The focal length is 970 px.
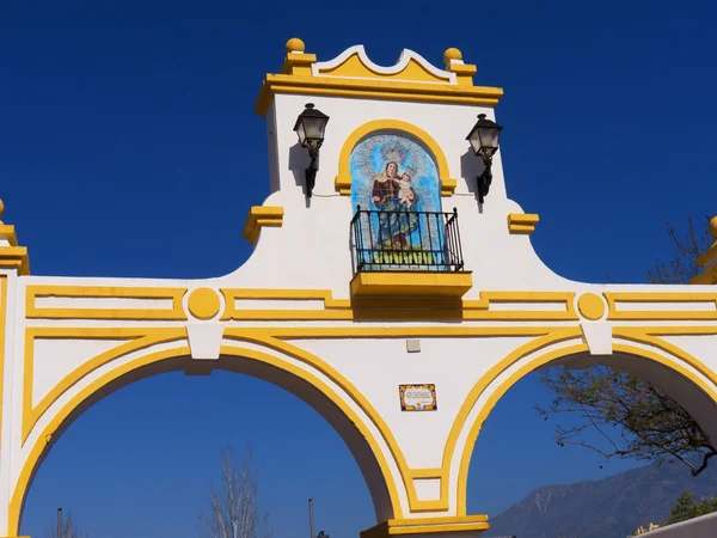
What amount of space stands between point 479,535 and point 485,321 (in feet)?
7.83

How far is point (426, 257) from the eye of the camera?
11320 mm

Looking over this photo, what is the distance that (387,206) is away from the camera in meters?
11.5

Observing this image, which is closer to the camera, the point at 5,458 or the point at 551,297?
the point at 5,458

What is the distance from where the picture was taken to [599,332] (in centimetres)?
1141

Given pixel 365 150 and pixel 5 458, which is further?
pixel 365 150

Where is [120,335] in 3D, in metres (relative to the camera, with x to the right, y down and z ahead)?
(-2.46, 0.68, 10.00)

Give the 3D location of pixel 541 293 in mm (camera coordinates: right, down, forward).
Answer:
(2170, 290, 11469)

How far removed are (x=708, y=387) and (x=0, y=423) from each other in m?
7.89

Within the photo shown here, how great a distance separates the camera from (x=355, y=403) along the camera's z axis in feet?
34.3

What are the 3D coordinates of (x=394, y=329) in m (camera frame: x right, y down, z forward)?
(0.41, 0.68, 10.88)

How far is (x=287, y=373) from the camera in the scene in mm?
10469

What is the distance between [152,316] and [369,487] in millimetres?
3087

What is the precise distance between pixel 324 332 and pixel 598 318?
333 cm

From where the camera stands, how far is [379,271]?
35.0 ft

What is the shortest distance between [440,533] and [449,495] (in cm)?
43

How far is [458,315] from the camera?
36.5 feet

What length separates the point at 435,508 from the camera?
1031 centimetres

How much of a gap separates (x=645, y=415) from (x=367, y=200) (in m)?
7.14

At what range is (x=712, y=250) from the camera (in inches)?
483
